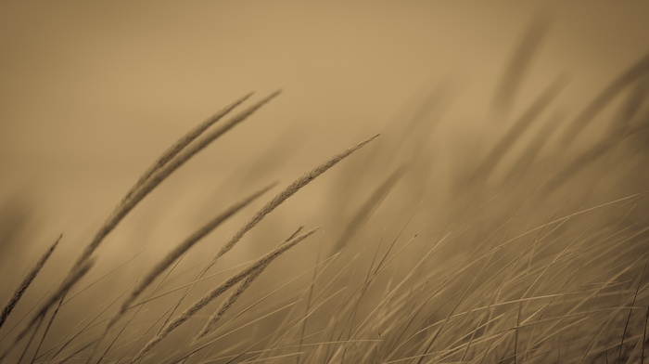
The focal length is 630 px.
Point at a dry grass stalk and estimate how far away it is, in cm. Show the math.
Location: (152, 182)
Opposite edges: (28, 329), (278, 91)
Span in the image = sqrt((278 - 28)**2 + (329 - 91)**2) = 345 px
Real span ~ 38.0 cm
Depth = focal length * real span / span in the image = 630 * 38.0 / 345 = 69.4 cm
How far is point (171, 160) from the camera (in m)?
0.713
